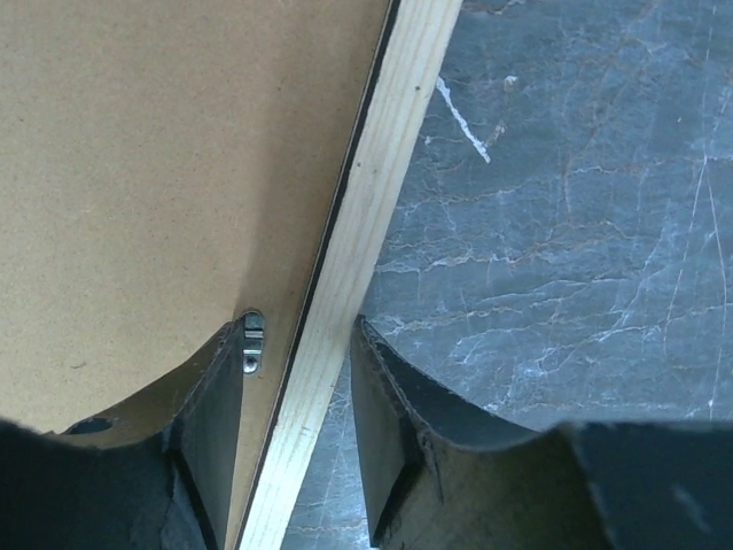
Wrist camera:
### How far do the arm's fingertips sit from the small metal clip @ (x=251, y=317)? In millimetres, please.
It measures 14 millimetres.

